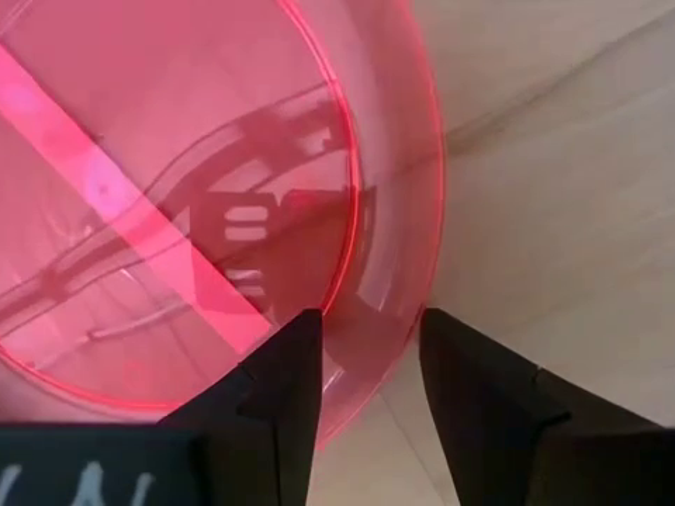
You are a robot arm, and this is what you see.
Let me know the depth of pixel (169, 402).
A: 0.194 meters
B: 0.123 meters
B
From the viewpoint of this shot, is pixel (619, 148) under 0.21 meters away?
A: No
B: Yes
B
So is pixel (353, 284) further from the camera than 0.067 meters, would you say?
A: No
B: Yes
B
